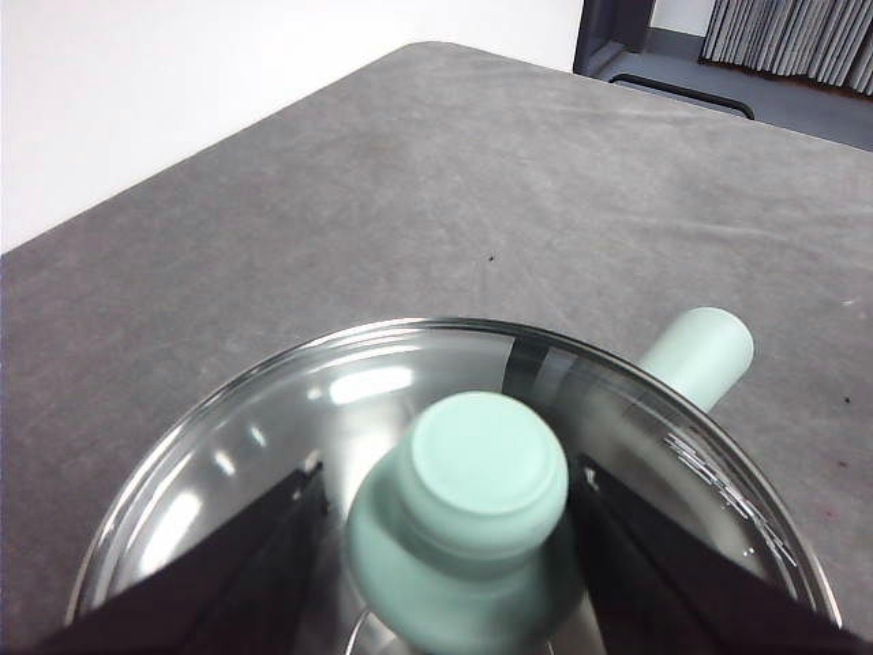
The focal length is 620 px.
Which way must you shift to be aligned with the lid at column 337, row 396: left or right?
left
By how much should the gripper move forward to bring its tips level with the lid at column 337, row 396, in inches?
2.4
